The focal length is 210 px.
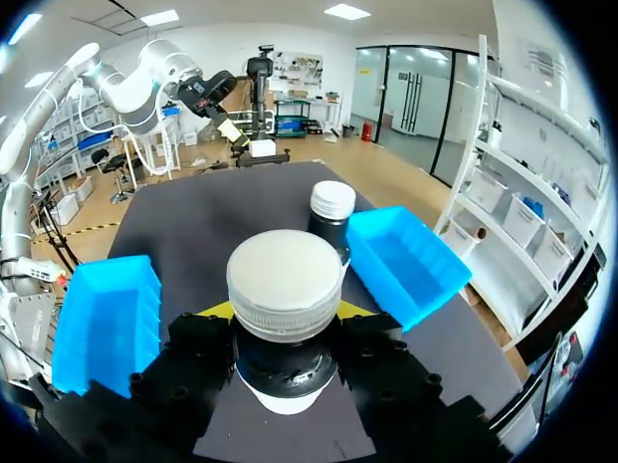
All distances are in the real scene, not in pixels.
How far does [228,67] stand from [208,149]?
1.82 metres

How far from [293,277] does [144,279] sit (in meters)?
0.27

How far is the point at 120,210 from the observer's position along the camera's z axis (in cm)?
153.5

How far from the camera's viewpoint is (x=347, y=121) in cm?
475.5

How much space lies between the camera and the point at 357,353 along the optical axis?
67 mm

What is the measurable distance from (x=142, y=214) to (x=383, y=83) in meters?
4.84

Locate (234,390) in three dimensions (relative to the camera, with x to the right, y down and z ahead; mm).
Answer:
(-87, 198, 192)

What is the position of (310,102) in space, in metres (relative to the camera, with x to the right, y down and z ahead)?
(0.082, -2.754, 3.890)

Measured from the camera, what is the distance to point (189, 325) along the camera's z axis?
0.07m

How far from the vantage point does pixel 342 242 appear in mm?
212

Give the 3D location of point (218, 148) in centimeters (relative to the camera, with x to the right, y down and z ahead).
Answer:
(-148.1, -136.3, 305.6)

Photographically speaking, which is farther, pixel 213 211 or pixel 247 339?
pixel 213 211

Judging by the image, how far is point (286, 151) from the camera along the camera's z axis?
259.0 cm

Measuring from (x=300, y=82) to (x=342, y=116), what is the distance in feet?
4.65

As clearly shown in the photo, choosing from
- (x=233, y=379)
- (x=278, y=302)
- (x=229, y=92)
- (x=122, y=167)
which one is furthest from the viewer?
(x=122, y=167)

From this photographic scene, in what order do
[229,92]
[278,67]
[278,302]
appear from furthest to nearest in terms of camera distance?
[278,67]
[229,92]
[278,302]

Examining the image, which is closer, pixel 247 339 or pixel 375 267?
pixel 247 339

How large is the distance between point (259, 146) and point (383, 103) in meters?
3.14

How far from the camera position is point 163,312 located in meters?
0.25

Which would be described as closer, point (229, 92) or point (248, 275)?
point (248, 275)

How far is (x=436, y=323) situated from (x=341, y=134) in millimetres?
4567

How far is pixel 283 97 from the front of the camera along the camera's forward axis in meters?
3.77

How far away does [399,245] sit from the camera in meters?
0.43
